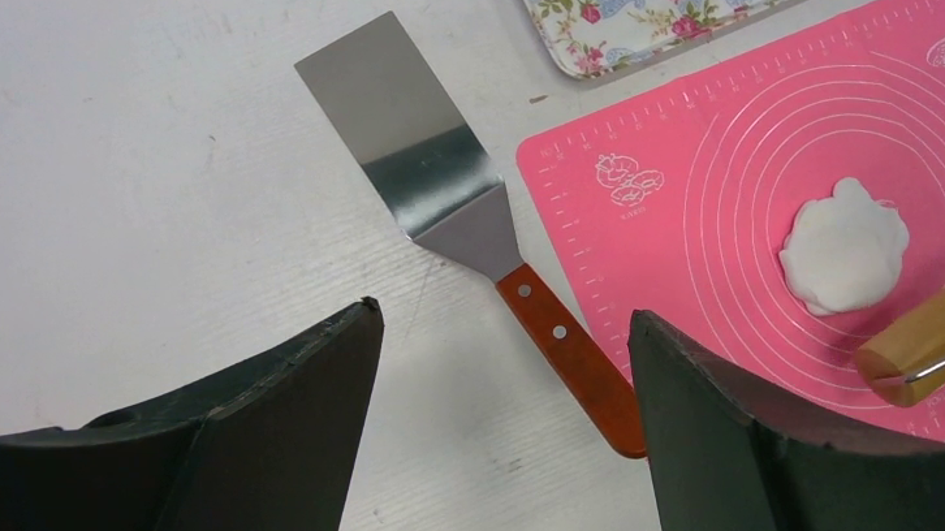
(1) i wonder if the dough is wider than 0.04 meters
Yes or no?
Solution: yes
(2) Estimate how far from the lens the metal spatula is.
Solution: 0.354 meters
